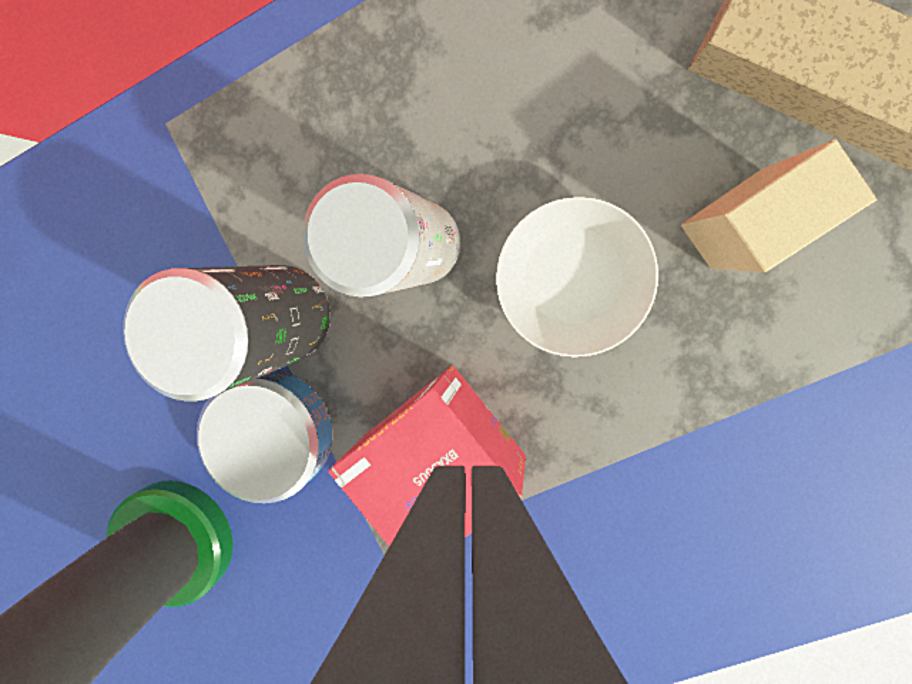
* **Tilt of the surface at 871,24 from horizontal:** 0 degrees
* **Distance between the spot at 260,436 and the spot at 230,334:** 12 centimetres
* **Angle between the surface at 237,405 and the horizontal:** 0 degrees
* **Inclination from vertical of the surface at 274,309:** 0 degrees
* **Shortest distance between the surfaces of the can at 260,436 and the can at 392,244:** 10 centimetres
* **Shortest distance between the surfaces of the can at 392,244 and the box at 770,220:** 13 centimetres
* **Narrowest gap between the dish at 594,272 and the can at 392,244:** 3 centimetres
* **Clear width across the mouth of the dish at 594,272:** 9 centimetres
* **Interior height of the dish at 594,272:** 4 centimetres
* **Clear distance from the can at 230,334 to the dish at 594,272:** 12 centimetres
